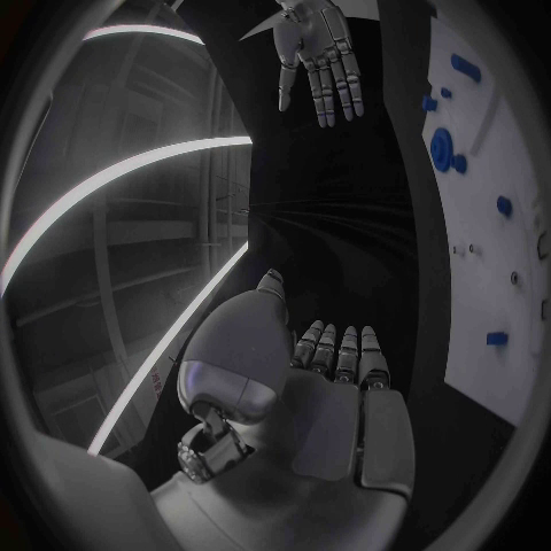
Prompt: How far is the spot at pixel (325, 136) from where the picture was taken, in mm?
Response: ~908 mm

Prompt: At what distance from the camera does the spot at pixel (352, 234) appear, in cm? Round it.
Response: ~78 cm

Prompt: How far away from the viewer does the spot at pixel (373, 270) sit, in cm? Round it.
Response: ~68 cm

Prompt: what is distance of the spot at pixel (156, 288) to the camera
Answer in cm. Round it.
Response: ~186 cm

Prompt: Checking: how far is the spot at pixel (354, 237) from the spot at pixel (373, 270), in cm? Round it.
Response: ~18 cm

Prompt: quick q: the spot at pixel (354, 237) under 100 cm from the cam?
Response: Yes

